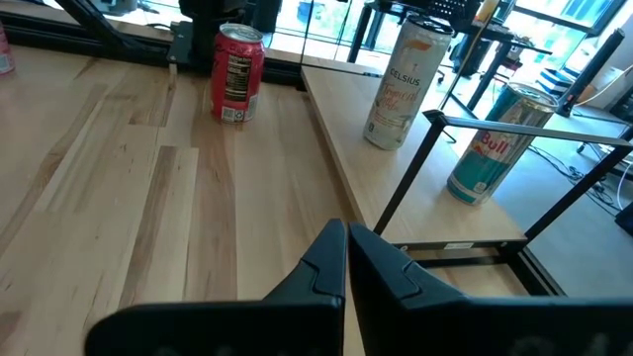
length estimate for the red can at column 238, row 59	13 cm
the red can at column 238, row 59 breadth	6 cm
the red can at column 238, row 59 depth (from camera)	39 cm
